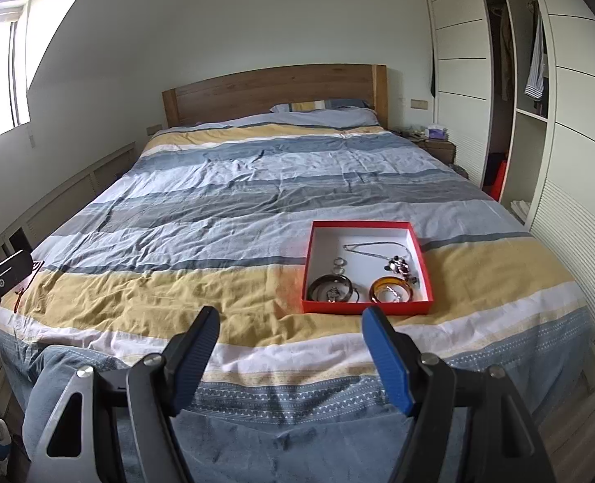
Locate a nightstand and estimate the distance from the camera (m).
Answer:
(437, 146), 1.636 m

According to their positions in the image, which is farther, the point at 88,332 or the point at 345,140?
the point at 345,140

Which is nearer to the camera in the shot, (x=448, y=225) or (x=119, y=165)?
(x=448, y=225)

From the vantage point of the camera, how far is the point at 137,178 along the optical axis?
1.078 metres

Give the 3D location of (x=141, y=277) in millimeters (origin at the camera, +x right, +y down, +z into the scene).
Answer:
(-335, 77, 466)

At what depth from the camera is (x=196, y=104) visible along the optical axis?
5.749 ft

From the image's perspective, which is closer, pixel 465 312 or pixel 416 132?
pixel 465 312

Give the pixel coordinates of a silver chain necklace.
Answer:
(371,247)

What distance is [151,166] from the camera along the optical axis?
1237mm

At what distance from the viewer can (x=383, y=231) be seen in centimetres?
50.8

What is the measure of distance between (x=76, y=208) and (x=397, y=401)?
2031 mm

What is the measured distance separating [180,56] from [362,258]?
7.222ft

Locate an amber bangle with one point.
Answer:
(392, 290)

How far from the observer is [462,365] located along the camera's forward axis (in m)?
0.247

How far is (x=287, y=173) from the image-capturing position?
0.889 meters

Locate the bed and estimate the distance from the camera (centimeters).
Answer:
(254,179), 86.6 centimeters

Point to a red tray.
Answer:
(314, 249)

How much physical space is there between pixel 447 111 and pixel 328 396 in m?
2.215

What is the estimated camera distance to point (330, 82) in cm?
168.5

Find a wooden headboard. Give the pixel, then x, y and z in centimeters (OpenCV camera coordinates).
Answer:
(274, 89), at (-17.1, -119.4, 171.8)

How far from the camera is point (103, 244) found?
581 mm

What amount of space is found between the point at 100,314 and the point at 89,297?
3.18 inches

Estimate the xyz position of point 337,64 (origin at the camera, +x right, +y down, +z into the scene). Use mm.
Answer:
(324, -1385, 1604)
